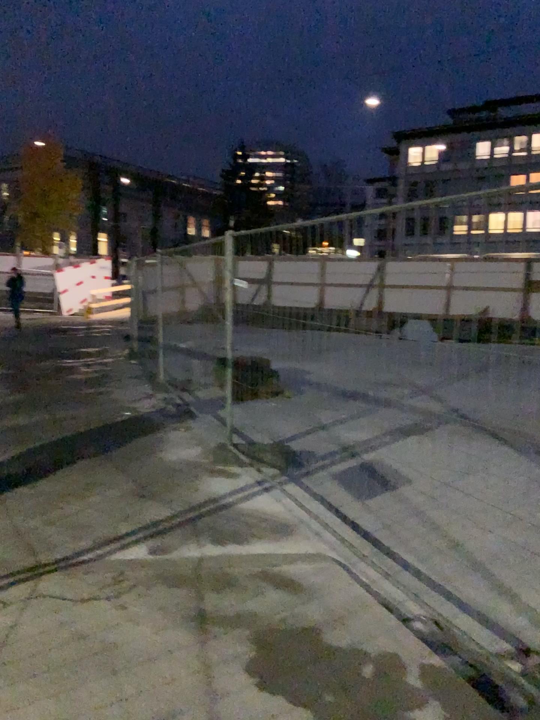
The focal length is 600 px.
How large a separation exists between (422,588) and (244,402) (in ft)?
6.95

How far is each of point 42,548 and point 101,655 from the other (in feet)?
4.06

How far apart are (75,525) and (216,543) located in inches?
37.1

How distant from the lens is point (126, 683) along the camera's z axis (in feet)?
7.34

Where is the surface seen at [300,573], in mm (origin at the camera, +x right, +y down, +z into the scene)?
(171, 1183, 3191)

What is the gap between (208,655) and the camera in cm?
243

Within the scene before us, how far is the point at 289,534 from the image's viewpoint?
12.1 ft

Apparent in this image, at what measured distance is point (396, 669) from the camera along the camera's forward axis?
237 cm

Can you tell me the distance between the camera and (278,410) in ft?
13.7

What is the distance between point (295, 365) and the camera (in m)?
3.92

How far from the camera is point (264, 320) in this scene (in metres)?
4.43

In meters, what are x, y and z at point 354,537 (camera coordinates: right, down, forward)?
(0.52, 1.14, 3.67)

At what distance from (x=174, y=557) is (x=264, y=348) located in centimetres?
163

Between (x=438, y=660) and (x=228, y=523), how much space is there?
174cm

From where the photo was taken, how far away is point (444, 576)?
3.19 m

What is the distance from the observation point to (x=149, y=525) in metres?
3.82

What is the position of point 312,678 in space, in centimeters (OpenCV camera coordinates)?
(17, 125, 229)
